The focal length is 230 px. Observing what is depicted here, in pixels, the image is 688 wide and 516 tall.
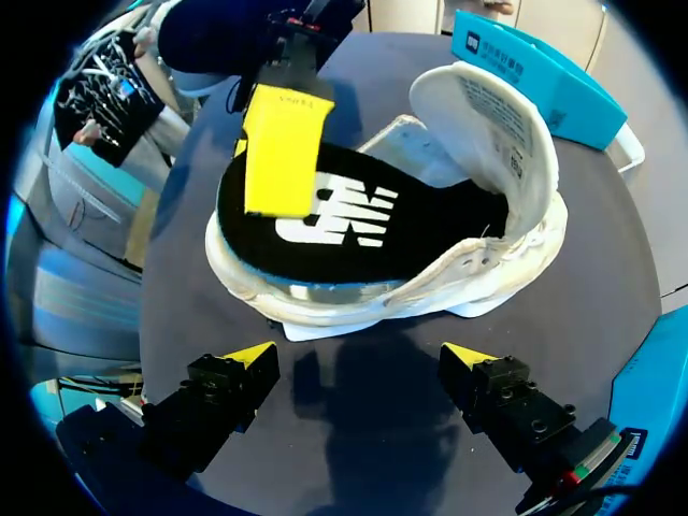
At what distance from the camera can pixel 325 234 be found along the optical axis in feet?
0.266

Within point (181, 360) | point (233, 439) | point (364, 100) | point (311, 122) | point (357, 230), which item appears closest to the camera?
point (311, 122)

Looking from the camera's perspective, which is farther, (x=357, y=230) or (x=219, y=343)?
(x=219, y=343)

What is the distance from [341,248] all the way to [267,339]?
0.146 metres

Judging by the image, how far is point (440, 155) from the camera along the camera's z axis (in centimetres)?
11.5

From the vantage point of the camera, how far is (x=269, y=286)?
100mm

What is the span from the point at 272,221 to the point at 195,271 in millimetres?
216

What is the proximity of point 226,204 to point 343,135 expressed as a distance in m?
0.240

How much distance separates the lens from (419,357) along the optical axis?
0.171m

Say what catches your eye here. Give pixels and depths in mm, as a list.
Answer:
- black insole (355, 231): 89 mm
- white shoe (431, 282): 92 mm

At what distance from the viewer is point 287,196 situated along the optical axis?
6.6 centimetres

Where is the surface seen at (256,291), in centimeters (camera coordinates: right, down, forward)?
(-4.8, 1.3, 9.7)

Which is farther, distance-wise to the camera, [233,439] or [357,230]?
[233,439]

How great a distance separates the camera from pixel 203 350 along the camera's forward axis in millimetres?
184

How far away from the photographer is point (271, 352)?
9.2cm

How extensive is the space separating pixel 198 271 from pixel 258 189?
0.218 m

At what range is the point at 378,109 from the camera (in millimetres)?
267

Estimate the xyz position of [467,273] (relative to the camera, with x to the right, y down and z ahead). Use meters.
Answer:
(0.049, 0.004, 0.095)
